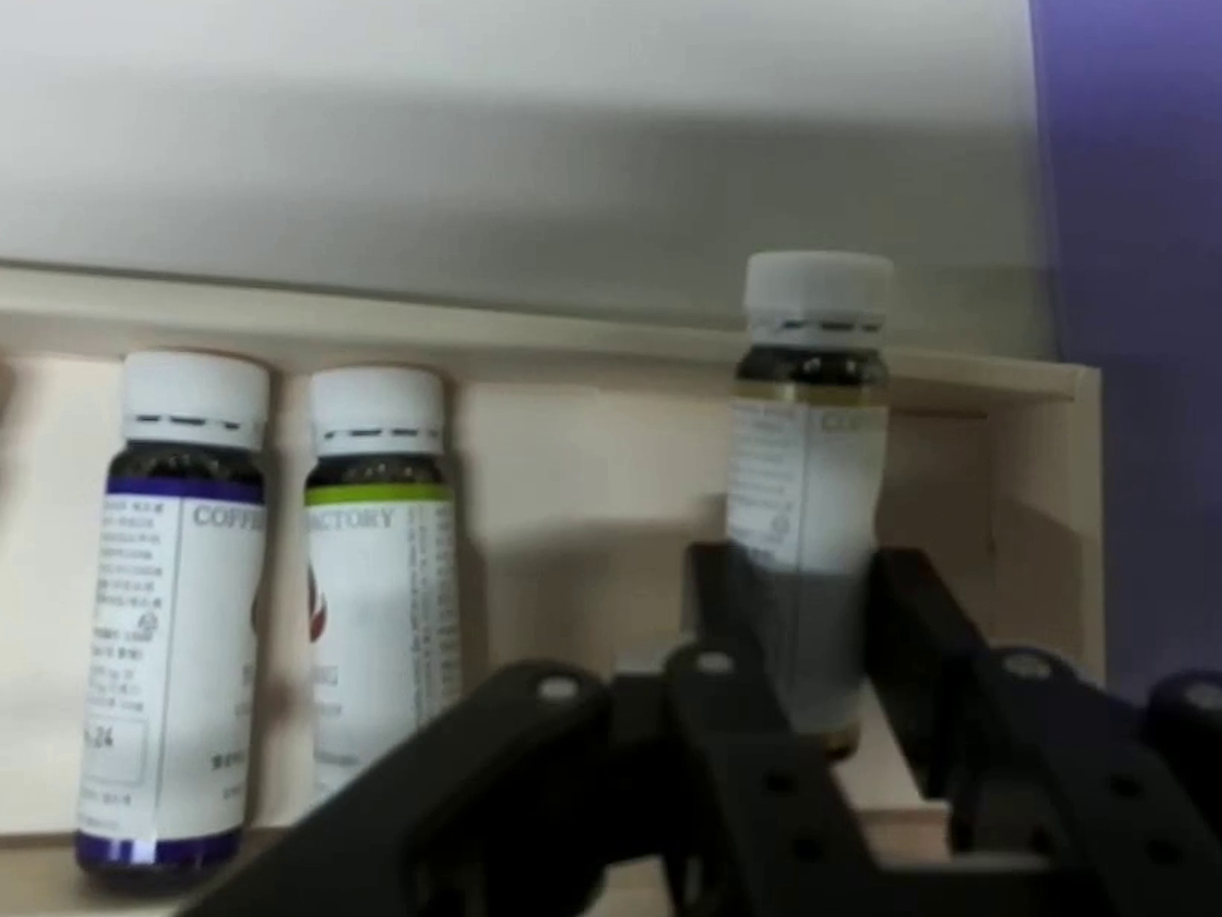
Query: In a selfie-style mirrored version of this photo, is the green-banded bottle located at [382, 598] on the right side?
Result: yes
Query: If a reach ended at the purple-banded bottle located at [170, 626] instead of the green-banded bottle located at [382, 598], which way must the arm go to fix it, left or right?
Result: right
